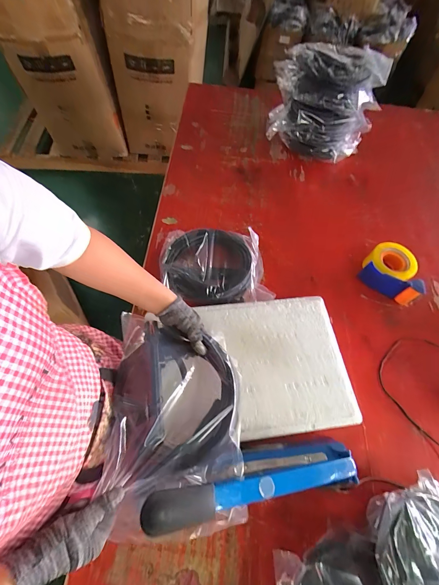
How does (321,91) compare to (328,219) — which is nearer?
(321,91)

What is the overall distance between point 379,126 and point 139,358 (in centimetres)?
91.3

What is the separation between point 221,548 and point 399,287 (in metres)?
0.673

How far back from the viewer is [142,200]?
1763 mm

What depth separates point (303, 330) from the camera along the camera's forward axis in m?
0.588

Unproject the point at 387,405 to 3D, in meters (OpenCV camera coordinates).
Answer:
(0.378, 0.255, 0.593)

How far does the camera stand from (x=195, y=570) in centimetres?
45.8

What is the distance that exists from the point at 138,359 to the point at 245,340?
0.231 meters

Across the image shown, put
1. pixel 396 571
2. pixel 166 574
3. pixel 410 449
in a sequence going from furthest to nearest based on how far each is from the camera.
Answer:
pixel 410 449 > pixel 166 574 > pixel 396 571

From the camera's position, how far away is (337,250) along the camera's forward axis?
763 mm

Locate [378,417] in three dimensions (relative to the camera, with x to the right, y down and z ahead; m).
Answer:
(0.349, 0.275, 0.579)

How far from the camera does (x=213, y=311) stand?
0.602 m

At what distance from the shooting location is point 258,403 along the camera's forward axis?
52.0 centimetres

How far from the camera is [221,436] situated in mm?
444

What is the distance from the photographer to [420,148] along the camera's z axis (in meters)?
0.838

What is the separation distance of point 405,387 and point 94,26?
2.008m

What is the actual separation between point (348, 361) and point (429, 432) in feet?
0.666

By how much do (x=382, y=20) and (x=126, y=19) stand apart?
1.262 metres

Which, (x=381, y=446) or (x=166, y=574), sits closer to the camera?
(x=166, y=574)

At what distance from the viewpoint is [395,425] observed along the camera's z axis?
57.1 cm

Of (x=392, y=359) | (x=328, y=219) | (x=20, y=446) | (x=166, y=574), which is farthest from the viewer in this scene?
(x=328, y=219)

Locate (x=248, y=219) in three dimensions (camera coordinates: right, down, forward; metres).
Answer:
(0.087, -0.221, 0.795)

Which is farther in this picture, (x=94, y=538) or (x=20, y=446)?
(x=94, y=538)
